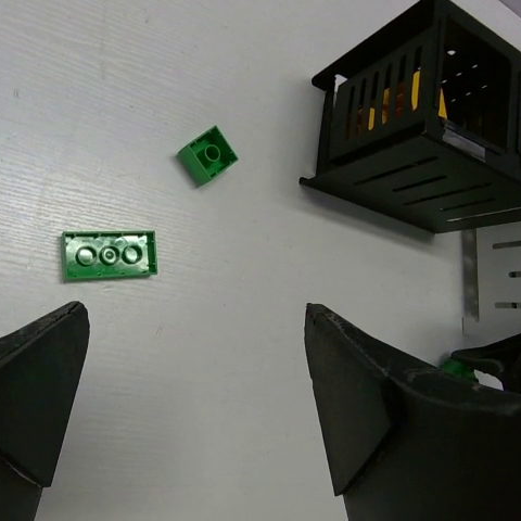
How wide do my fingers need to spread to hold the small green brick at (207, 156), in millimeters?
37

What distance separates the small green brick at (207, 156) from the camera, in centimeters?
32.1

